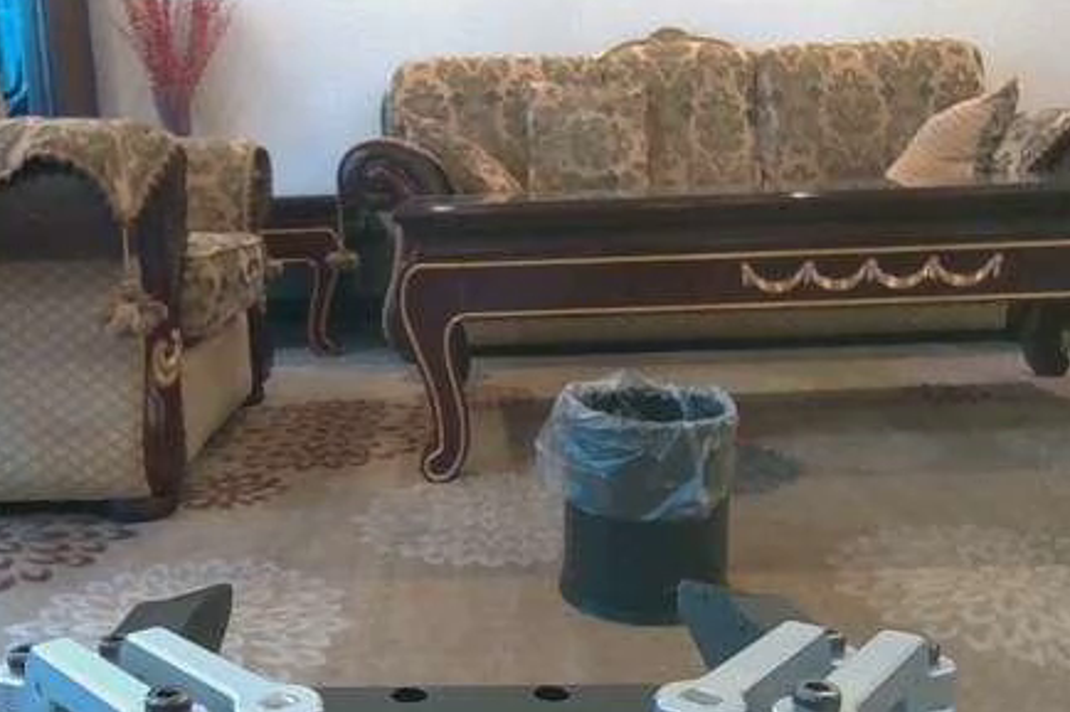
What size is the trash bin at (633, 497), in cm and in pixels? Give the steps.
Physical size ≈ 34.9 cm
Edge pixels: (626, 622), (640, 376)
Apparent size = √((640 − 626)² + (622 − 376)²) = 246 px
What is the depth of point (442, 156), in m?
2.969
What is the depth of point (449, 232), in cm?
172.7
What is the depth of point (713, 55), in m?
3.381
